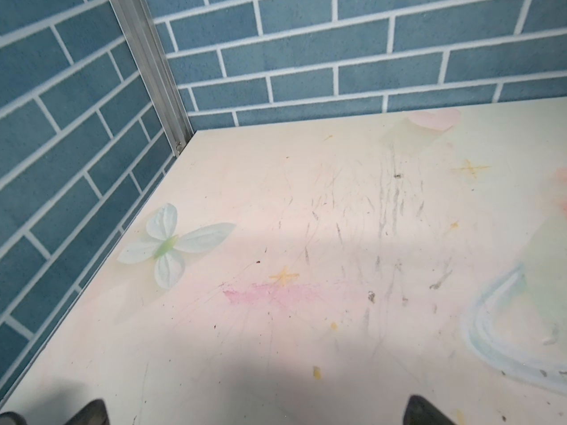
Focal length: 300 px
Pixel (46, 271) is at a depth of 11.4 inches.
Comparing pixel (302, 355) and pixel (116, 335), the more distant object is pixel (116, 335).
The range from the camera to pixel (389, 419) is 6.2 inches.
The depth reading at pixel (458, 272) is 8.7 inches.
